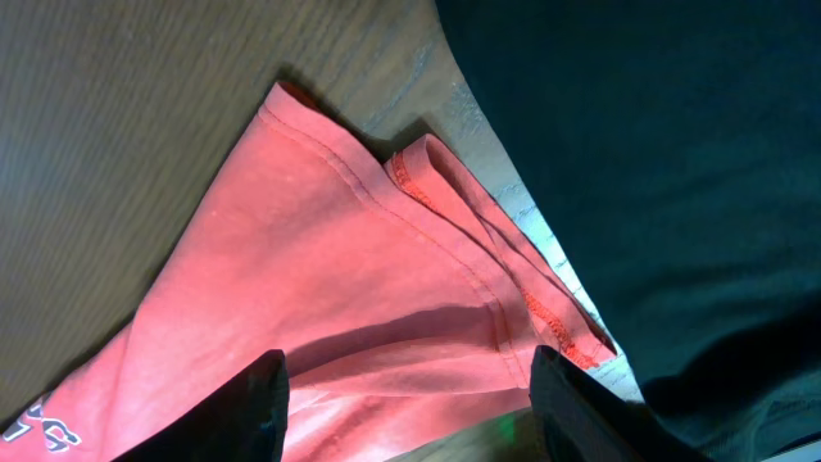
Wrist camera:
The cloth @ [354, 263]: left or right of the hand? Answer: Should be left.
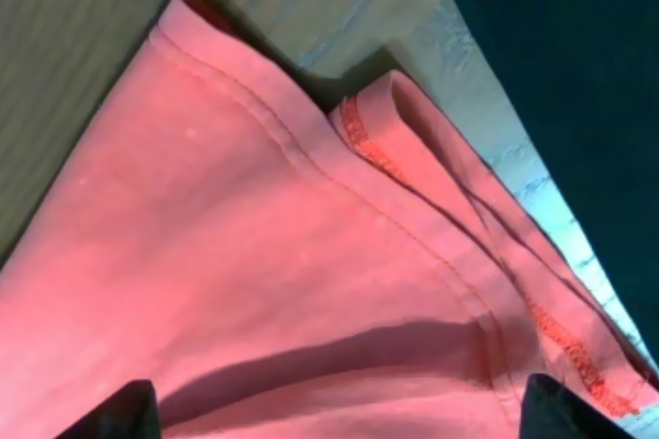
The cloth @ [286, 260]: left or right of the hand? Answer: Should be left.
